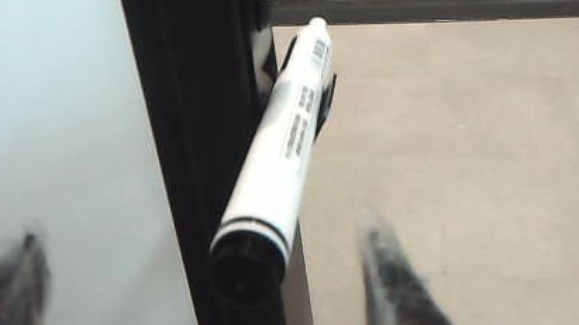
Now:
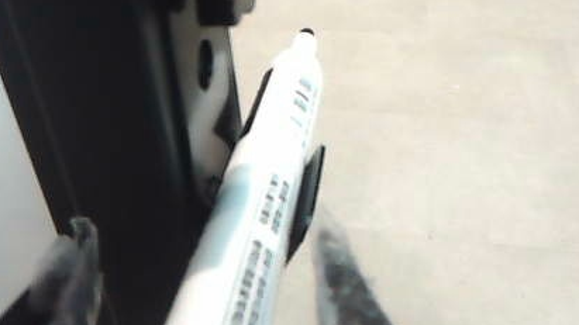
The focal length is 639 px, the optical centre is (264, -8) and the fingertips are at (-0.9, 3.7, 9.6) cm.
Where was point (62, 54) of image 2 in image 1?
[179, 2]
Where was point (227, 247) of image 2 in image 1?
[280, 115]
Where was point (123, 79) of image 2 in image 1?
[215, 16]
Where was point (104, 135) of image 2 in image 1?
[202, 55]
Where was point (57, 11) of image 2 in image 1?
out of view
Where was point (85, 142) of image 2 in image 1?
[189, 61]
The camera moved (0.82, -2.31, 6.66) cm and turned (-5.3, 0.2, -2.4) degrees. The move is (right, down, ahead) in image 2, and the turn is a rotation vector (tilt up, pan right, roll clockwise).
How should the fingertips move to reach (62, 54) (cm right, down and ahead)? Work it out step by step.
In image 1: (179, 2)
Lens distortion: small
Without the rotation = (179, 2) rotated by (5.3, -0.2, 2.4) degrees = (177, -61)
Disparity in x = 177 - 62 = 115 px
Pixels from centre = 177 - 264 = -87 px
Depth = (focal length · move right - pixels from centre · move ahead) / disparity = (639 · 0.82 - (-87) · 6.66) / 115 = (523.98 - (-579.42)) / 115 = 1103.4 / 115 = 9.6 cm
Right of the camera = (x - centre x) · depth / focal length = (62 - 264) · 9.6 / 639 = -3.0 cm
Down from the camera = (y - centre y) · depth / focal length = (54 - (-8)) · 9.6 / 639 = 0.9 cm
From the fingertips = (right, down, depth) - fingertips = (-3.0, 0.9, 9.6) - (-0.9, 3.7, 9.6) = (-2.1, -2.8, 0.0) cm
Would closing now pinch that exact spot? no
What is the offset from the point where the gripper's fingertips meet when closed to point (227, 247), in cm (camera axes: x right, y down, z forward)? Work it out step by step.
In image 1: (280, 115)
Lens distortion: small
Without the rotation = (280, 115) rotated by (5.3, -0.2, 2.4) degrees = (274, 55)
Disparity in y = 55 - 247 = -192 px
Pixels from centre = 55 - (-8) = 63 px
Depth = (focal length · move down - pixels from centre · move ahead) / disparity = (639 · (-2.31) - 63 · 6.66) / (-192) = (-1476.09 - 419.58) / (-192) = -1895.67 / (-192) = 9.9 cm
Right of the camera = (x - centre x) · depth / focal length = (227 - 264) · 9.9 / 639 = -0.6 cm
Down from the camera = (y - centre y) · depth / focal length = (247 - (-8)) · 9.9 / 639 = 4.0 cm
From the fingertips = (right, down, depth) - fingertips = (-0.6, 4.0, 9.9) - (-0.9, 3.7, 9.6) = (0.3, 0.3, 0.3) cm
Would closing now pinch that exact spot? yes
